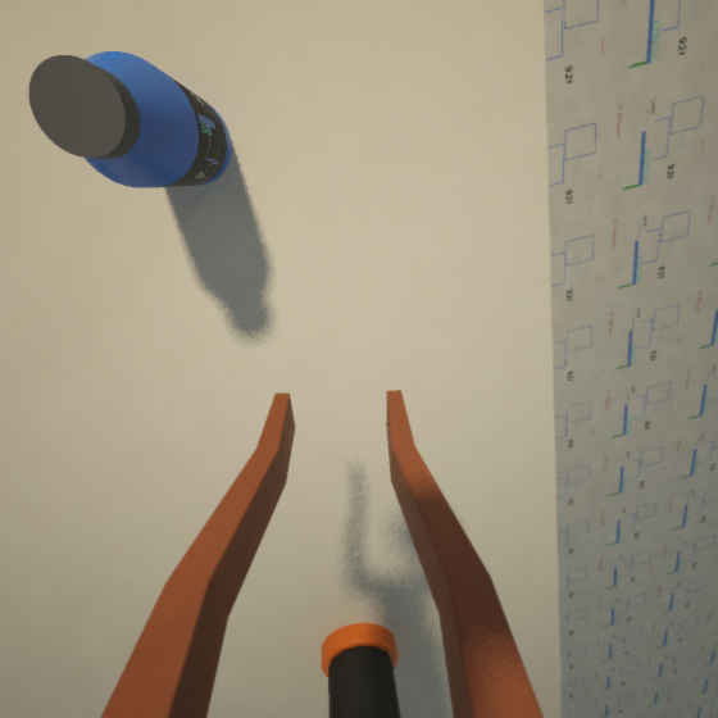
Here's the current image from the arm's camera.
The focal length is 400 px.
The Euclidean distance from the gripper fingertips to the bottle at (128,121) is 5.0 in.
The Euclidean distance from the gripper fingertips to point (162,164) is 5.1 in.
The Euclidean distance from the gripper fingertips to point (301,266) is 6.6 in.
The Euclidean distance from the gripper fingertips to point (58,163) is 9.9 in.
